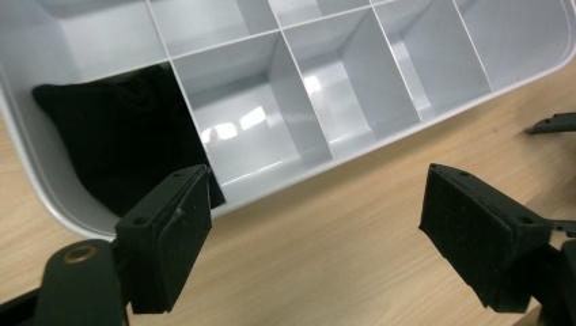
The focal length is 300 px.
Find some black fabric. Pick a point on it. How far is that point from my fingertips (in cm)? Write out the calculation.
Where the fingertips would meet: at (313, 182), depth: about 11.4 cm
Black fabric: at (122, 121), depth: about 13.7 cm
Forward = object depth - fingertip depth = 13.7 - 11.4 = 2.3 cm
Right of the fingertips: about -8.7 cm
Down from the fingertips: about -2.7 cm
Straight-line distance = sqrt(forward^2 + right^2 + down^2) = sqrt(2.3^2 + (-8.7)^2 + (-2.7)^2) = 9.4 cm
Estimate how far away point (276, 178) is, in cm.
20.0
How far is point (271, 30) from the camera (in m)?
0.159
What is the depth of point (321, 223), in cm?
21.3
